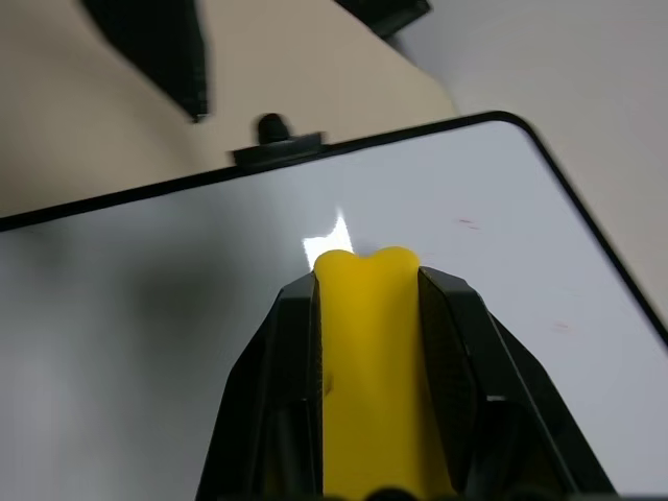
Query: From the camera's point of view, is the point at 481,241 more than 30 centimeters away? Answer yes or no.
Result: No
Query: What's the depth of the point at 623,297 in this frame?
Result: 11.8 centimeters
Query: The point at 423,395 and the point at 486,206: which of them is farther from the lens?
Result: The point at 486,206
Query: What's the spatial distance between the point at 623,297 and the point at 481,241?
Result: 4.3 centimeters
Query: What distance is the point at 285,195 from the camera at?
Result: 12.5 centimeters
